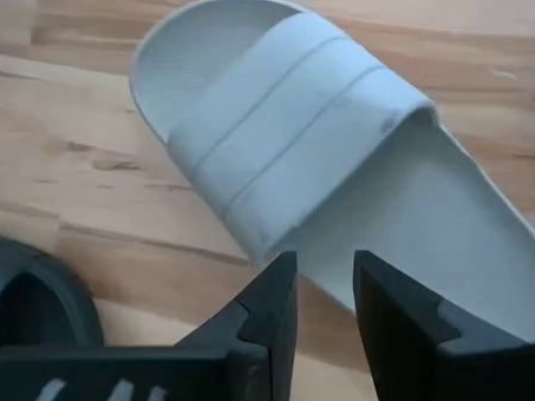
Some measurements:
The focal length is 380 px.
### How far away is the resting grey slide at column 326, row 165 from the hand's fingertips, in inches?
about 1.7in

